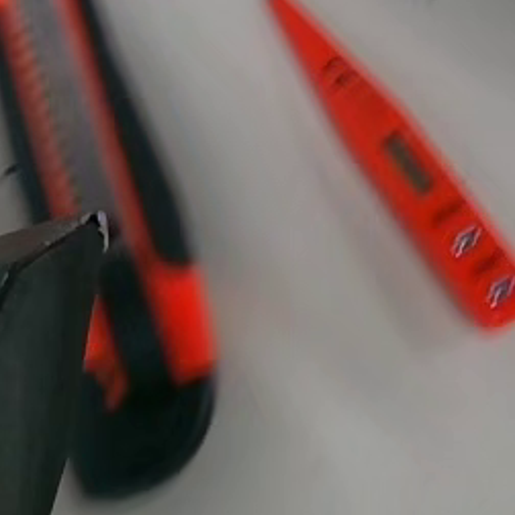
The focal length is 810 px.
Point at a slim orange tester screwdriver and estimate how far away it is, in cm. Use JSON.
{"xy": [477, 266], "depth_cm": 18.9}
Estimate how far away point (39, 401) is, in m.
0.080
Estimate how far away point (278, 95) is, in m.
0.207
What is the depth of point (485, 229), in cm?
19.1
